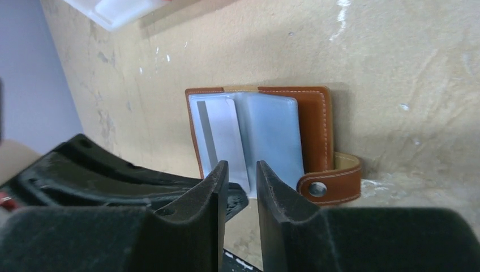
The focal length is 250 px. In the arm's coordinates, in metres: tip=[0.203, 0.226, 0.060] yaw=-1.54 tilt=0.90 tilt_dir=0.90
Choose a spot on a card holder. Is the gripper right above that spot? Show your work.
Card holder: pixel (275, 122)
Where the gripper would land: (275, 149)
Error right in the picture ≈ 0.001 m
Error up in the picture ≈ 0.020 m
Picture right, in the arm's axes = (cos(yaw), sin(yaw)) = (cos(-1.54), sin(-1.54)) = (0.031, -1.000)
Picture up, in the arm's axes = (-sin(yaw), cos(yaw)) = (1.000, 0.031)
Move = error right × picture right + error up × picture up = 0.001 × (0.031, -1.000) + 0.020 × (1.000, 0.031) = (0.020, 0.000) m
Target = tip + move = (0.203, 0.226) + (0.020, 0.000) = (0.223, 0.226) m
Distance to move = √(0.020² + 0.000²) = 0.02000 m
Lined up (within 0.02 m)? 0.02000 ≥ 0.02, so no
